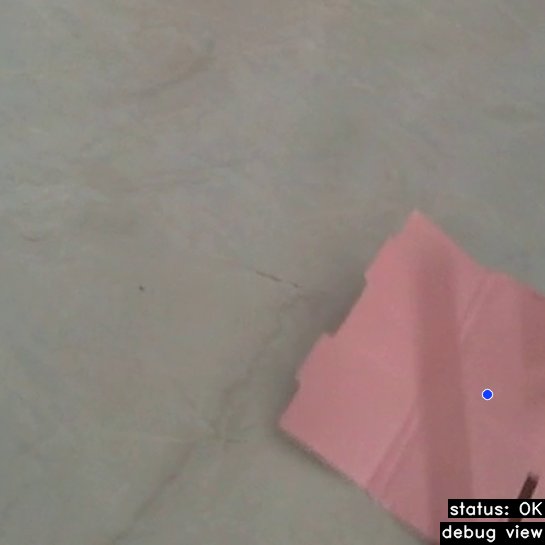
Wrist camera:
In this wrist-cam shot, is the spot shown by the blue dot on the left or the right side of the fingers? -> Right.
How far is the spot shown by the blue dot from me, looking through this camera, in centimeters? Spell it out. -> Twenty-three centimetres.
